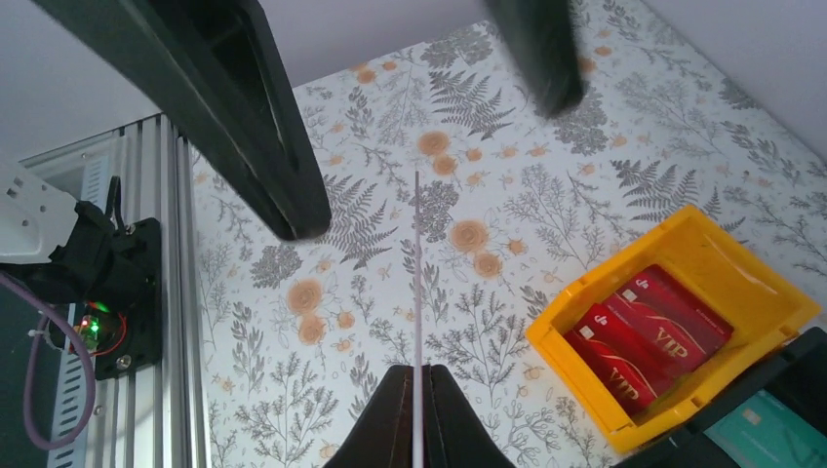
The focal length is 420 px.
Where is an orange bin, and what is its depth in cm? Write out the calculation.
Pixel: (574, 391)
Opposite edges: (574, 395), (755, 256)
Size in the image = sqrt((755 - 574)^2 + (395 - 256)^2) = 228 px
Real size ≈ 18.3 cm
Depth = focal length * real size / size in the image = 420 * 18.3 / 228 = 33.7 cm
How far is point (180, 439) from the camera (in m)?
0.411
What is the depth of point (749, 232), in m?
0.424
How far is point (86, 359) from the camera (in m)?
0.419
